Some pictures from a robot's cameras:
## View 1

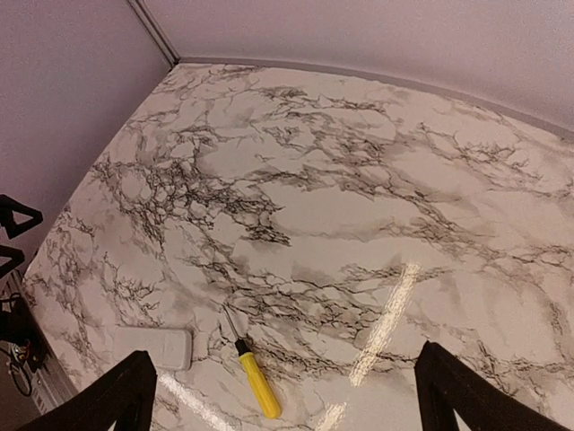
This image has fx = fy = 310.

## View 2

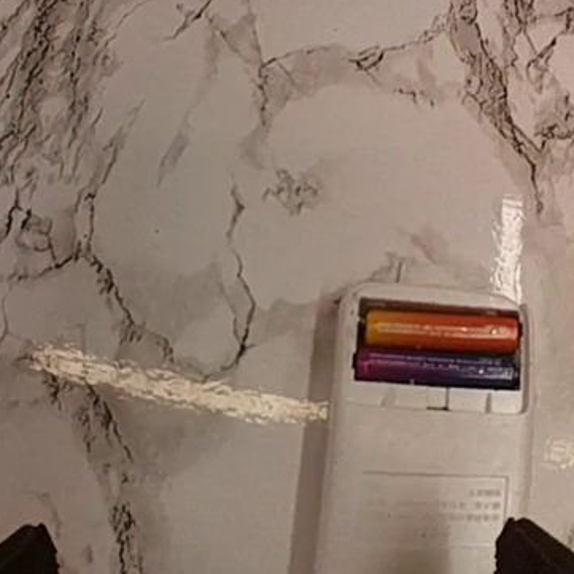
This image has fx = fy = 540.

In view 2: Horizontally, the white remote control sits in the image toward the right.
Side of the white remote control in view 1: left.
